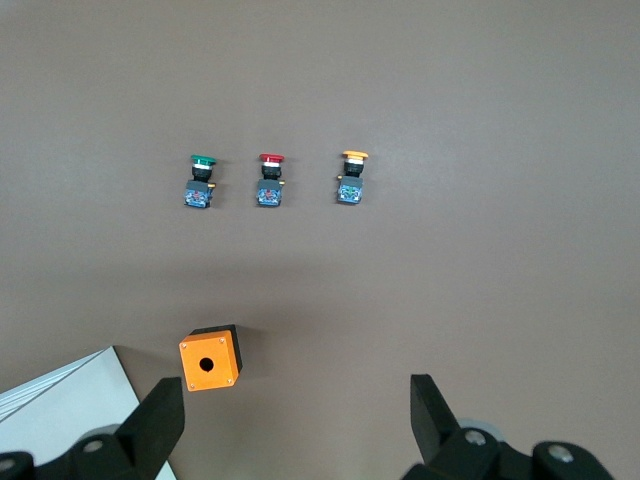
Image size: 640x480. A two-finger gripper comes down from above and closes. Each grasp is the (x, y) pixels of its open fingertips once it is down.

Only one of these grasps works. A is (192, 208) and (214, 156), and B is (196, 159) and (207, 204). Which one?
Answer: A

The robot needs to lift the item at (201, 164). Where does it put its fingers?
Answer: [[186, 178], [221, 186]]

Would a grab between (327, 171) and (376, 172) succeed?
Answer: Yes

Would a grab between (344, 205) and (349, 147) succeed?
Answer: Yes

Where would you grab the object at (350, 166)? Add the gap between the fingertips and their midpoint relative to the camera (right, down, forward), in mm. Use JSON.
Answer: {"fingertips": [[334, 175], [368, 180]], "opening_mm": 53, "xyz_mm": [45, -99, 603]}

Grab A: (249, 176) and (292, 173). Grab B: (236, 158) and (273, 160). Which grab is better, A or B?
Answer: A

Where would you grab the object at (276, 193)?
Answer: [[254, 179], [291, 181]]

